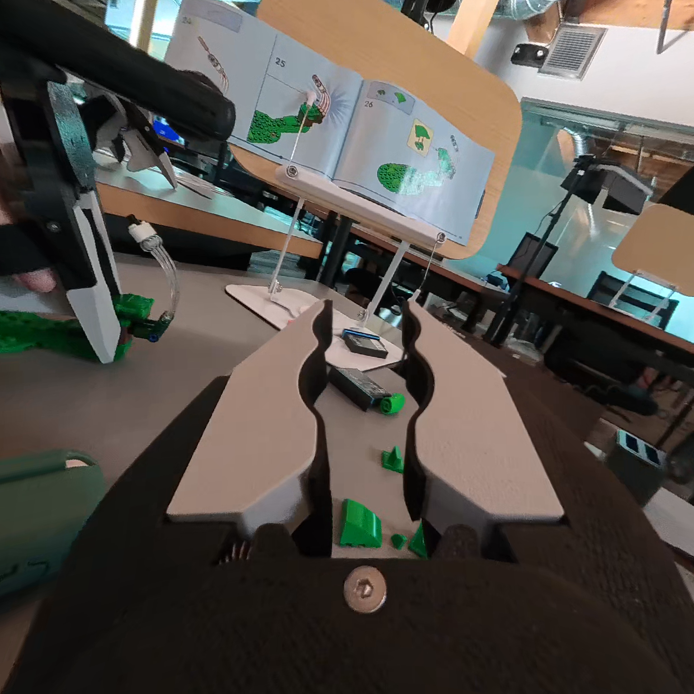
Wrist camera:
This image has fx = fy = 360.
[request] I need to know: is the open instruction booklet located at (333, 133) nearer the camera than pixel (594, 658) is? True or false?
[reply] false
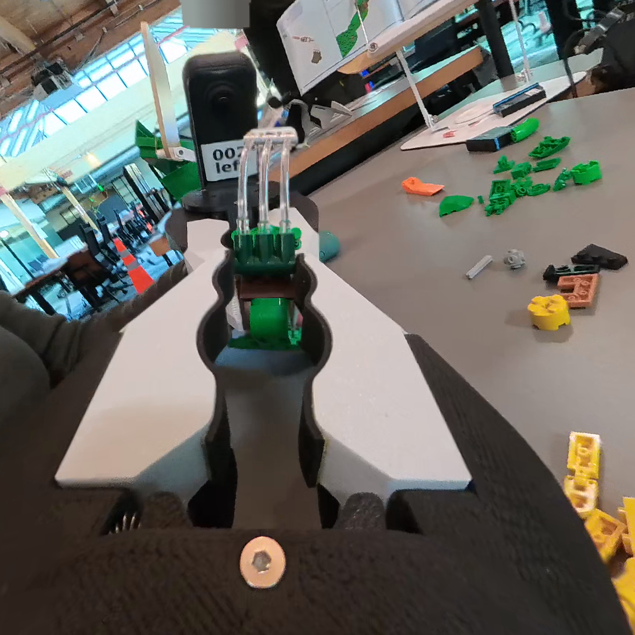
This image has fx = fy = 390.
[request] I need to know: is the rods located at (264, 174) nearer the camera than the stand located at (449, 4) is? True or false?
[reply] true
